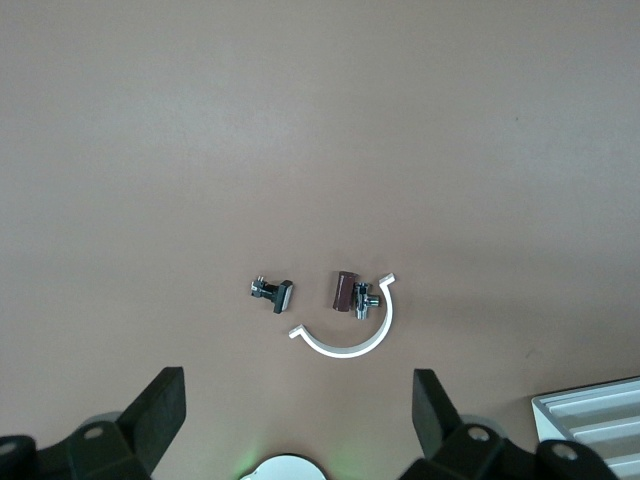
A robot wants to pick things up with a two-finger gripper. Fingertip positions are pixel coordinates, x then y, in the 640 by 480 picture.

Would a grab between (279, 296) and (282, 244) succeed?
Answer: No

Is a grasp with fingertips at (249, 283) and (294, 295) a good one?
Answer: Yes

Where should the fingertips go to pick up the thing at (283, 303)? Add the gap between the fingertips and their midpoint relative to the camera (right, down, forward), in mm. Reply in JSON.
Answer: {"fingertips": [[270, 313], [273, 278]], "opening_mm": 61, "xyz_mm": [-86, 86, 647]}

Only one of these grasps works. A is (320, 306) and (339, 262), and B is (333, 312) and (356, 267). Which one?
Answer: B

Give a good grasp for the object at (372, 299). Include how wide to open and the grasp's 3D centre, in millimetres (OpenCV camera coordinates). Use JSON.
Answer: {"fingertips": [[335, 273], [374, 310]], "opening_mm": 90, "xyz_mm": [52, 79, 639]}

